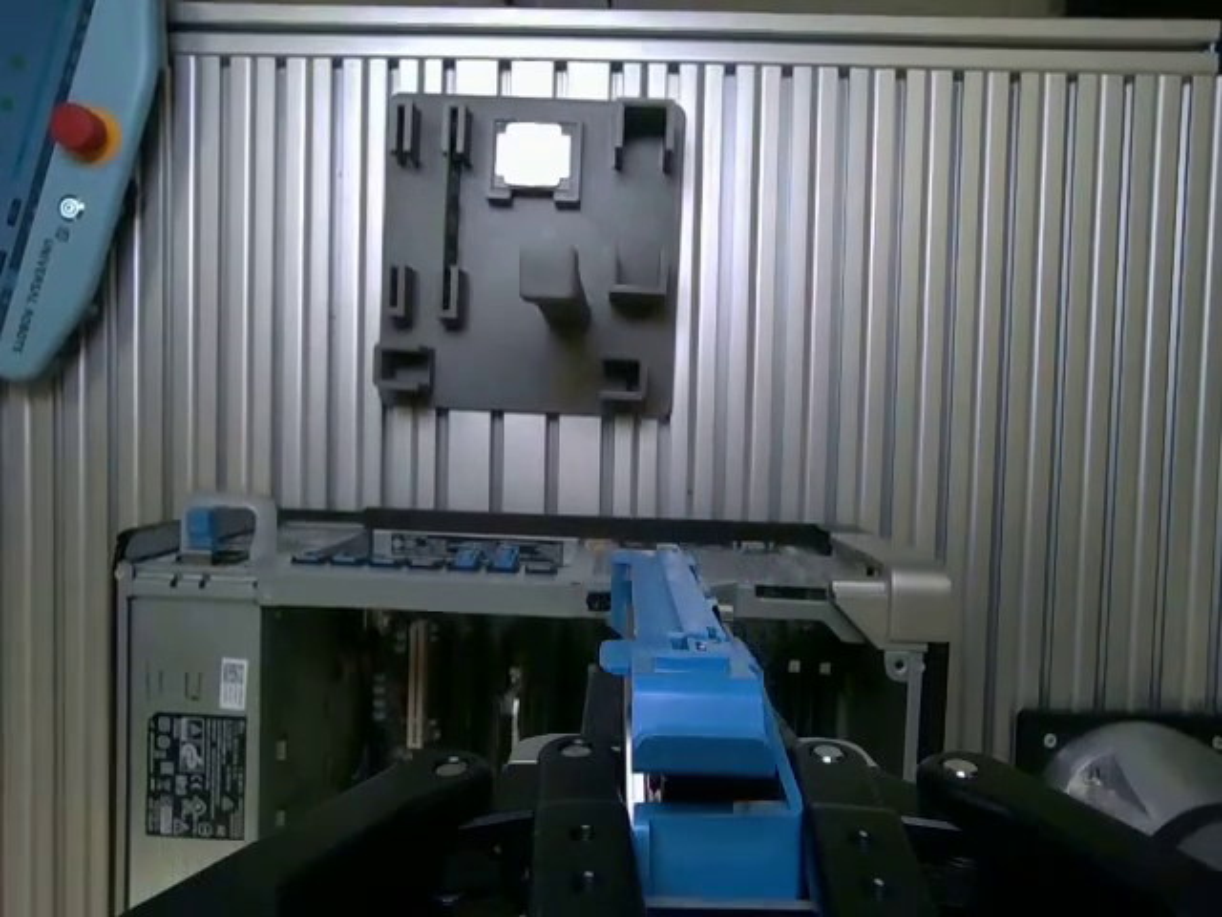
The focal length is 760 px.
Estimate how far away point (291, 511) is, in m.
0.53
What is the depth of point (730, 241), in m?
0.53
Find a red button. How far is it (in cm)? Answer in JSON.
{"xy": [79, 128], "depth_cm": 47.3}
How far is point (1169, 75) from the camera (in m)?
0.53
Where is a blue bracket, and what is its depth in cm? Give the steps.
Position in the image: (701, 711)
Opposite edges: (630, 741), (773, 714)
Apparent size = √((773 − 630)² + (741 − 714)²) = 146 px
Actual size ≈ 2.2 cm
Depth = focal length × actual size / apparent size = 760 × 2.2 / 146 = 11.5 cm
